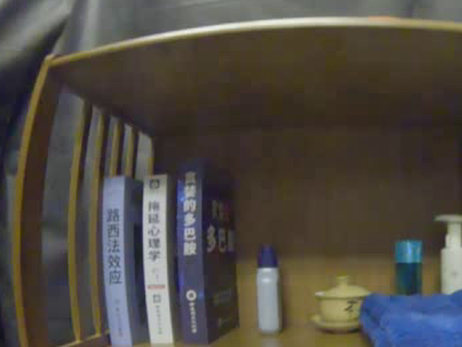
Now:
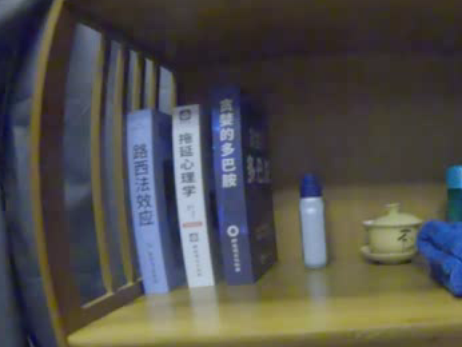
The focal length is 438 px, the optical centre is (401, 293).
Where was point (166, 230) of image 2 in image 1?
[132, 289]
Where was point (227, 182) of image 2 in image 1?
[188, 250]
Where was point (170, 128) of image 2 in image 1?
[141, 195]
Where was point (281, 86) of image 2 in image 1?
[249, 157]
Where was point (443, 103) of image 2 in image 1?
[399, 177]
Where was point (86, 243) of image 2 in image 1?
[66, 292]
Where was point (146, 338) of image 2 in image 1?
out of view
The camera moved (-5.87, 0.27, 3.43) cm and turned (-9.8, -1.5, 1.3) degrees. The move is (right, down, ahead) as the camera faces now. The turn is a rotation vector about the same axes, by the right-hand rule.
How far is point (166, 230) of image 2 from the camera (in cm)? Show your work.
Same point in image 1: (132, 289)
Lens distortion: too large to triangulate
Depth by eye: about 48.1 cm
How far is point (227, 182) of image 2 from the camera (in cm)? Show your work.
Same point in image 1: (188, 250)
Lens distortion: too large to triangulate
Depth by eye: about 48.0 cm
